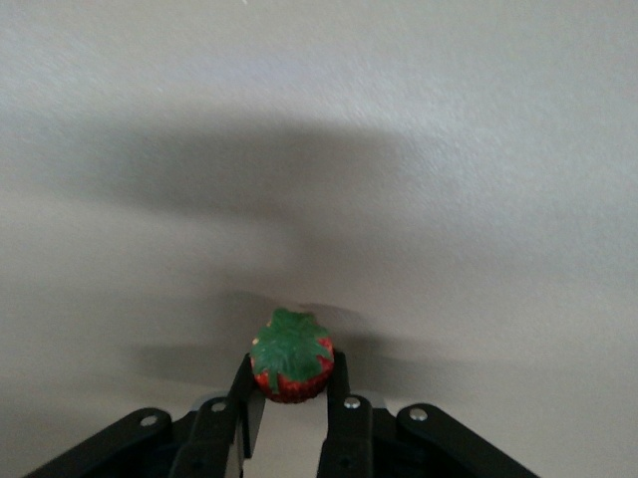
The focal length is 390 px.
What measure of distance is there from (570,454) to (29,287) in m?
0.233

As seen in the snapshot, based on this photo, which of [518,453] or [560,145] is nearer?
[560,145]

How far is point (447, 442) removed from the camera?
99 mm

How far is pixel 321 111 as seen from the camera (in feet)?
0.446

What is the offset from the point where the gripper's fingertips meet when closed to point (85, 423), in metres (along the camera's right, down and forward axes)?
(-0.093, 0.021, 0.004)

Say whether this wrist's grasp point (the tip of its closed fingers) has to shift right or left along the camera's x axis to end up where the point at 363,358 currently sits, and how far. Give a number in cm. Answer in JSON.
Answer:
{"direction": "right", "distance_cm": 2.8}

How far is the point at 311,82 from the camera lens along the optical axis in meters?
0.134

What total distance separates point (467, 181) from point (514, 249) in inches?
1.24

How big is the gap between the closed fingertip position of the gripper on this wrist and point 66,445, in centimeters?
10.8

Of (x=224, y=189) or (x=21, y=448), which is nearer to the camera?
(x=224, y=189)

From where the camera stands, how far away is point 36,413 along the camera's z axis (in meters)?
0.168

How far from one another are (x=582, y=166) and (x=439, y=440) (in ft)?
0.347

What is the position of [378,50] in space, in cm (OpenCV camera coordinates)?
(1.9, -6.5, 13.1)

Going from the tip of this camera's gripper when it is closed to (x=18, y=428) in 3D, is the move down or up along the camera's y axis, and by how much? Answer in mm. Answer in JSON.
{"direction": "down", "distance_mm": 24}

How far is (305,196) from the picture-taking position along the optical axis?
0.468 ft

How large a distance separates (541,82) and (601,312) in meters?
0.089

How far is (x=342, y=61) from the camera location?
0.132 metres

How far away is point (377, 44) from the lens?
0.131m

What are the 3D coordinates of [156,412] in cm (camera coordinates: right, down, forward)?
(-5.0, 5.2, 11.6)

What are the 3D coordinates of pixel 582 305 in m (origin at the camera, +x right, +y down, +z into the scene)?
(0.099, 0.025, 0.146)

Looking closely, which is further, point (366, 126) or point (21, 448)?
point (21, 448)

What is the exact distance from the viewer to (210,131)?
0.457 ft

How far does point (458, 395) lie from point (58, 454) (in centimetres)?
17.8

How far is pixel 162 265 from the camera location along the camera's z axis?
15.1 centimetres

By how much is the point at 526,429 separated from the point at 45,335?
20.4cm
